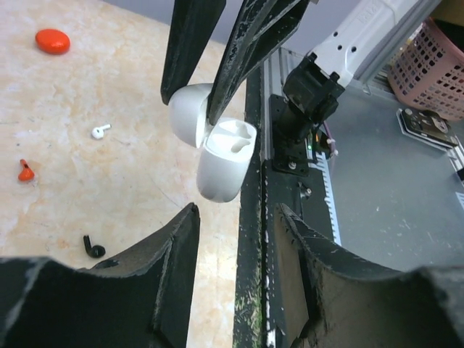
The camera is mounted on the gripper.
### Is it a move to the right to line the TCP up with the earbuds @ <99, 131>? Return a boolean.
false

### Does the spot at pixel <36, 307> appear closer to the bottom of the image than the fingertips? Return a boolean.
true

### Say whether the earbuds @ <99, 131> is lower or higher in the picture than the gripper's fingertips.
higher

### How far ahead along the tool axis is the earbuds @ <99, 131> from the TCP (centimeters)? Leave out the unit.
22.2

